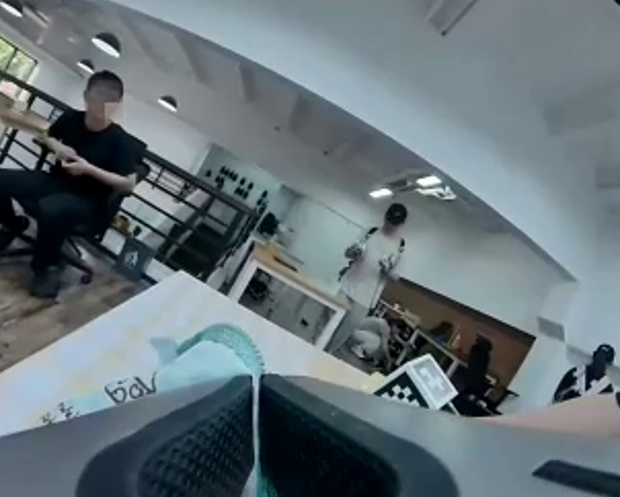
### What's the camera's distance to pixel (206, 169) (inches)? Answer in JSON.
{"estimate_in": 186.9}

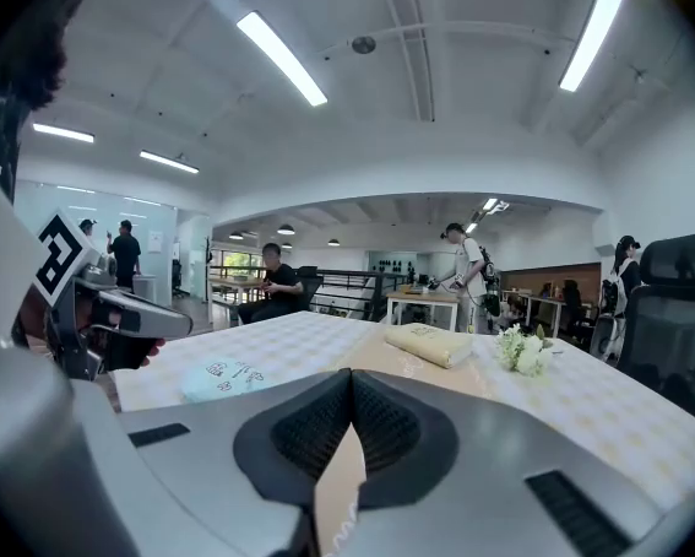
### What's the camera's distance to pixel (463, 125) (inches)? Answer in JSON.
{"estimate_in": 82.9}

